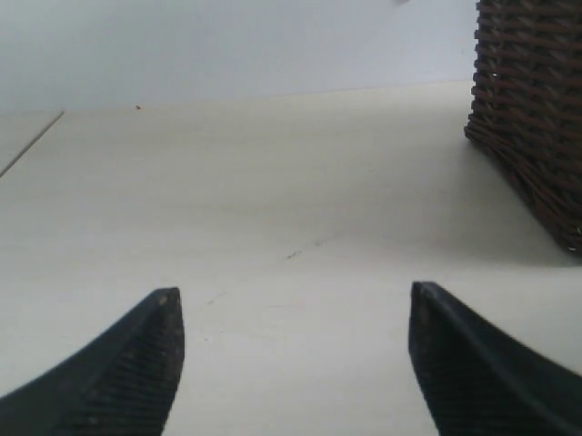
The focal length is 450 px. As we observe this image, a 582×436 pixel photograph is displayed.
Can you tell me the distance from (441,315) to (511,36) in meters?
0.371

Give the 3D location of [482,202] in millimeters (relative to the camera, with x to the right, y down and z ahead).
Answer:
(181, 4, 422)

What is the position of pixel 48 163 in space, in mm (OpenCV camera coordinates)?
(-302, -44, 568)

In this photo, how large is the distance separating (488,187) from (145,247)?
0.333 m

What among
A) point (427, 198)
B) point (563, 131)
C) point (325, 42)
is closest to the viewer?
point (563, 131)

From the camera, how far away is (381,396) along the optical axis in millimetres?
272

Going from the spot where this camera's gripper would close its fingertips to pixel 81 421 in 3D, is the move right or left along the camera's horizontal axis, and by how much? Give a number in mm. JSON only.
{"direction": "left", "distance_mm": 32}

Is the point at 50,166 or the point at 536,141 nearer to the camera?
the point at 536,141

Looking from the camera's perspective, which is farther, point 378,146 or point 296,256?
point 378,146

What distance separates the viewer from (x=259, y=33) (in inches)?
24.88

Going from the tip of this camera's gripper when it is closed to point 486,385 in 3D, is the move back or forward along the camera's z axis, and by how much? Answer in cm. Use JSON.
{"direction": "back", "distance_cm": 4.2}

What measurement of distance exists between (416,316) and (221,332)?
236 millimetres

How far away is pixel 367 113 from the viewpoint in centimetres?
60.6

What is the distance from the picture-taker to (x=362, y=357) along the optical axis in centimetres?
29.6

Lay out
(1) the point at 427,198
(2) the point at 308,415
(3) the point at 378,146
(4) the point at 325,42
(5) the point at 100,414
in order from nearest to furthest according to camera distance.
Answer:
(5) the point at 100,414
(2) the point at 308,415
(1) the point at 427,198
(3) the point at 378,146
(4) the point at 325,42

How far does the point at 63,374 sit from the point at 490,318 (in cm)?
29.9

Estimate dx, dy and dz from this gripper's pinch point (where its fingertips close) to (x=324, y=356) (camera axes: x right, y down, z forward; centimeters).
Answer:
(2.2, 7.4, 17.9)

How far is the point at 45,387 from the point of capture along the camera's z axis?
7.3 centimetres

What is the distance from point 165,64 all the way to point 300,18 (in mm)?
207

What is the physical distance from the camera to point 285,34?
2.073ft

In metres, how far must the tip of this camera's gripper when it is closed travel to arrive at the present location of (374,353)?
0.199

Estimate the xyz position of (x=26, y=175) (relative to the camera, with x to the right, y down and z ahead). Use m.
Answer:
(-0.316, -0.027, 0.545)

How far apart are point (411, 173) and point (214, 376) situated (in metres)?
0.290

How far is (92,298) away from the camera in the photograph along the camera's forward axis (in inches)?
14.31

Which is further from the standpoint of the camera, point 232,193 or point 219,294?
point 232,193

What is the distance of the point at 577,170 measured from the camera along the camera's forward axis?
34.4cm

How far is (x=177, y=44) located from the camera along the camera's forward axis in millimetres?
641
